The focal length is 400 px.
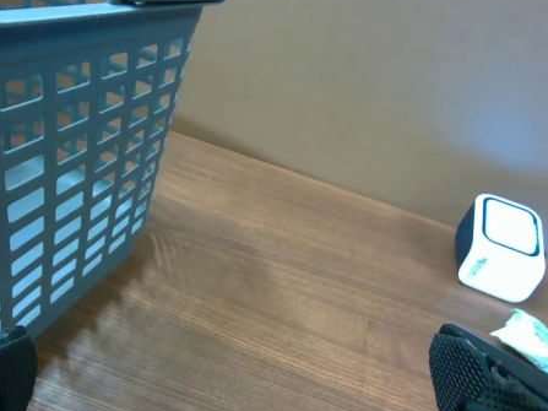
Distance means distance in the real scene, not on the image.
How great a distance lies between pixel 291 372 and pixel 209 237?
196 millimetres

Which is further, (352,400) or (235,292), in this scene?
(235,292)

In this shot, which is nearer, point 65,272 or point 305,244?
point 65,272

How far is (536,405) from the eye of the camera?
0.067 metres

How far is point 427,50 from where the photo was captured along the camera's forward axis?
563 mm

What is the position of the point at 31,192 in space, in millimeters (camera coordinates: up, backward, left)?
(8, -211, 137)

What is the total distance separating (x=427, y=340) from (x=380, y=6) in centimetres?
42.7

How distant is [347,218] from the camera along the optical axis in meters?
0.618

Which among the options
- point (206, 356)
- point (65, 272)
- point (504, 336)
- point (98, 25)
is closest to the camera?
point (98, 25)

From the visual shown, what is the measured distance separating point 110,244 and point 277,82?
1.281ft

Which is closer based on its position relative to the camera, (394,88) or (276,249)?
(276,249)

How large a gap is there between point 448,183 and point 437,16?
248 millimetres

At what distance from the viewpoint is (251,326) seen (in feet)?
1.310

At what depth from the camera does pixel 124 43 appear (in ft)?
0.754

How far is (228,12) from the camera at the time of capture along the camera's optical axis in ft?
1.947

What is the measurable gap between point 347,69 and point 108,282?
1.456 feet

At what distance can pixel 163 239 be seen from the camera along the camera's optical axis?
0.468 metres

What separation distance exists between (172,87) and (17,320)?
215 mm

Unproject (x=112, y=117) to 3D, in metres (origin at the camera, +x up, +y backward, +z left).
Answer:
(0.059, -0.257, 0.109)

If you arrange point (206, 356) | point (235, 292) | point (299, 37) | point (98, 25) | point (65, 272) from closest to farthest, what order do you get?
point (98, 25) < point (65, 272) < point (206, 356) < point (235, 292) < point (299, 37)

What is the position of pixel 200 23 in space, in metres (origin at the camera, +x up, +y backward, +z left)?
(0.283, -0.611, 0.116)

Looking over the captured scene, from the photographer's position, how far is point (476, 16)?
53.2 cm

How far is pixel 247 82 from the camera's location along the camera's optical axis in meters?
0.642
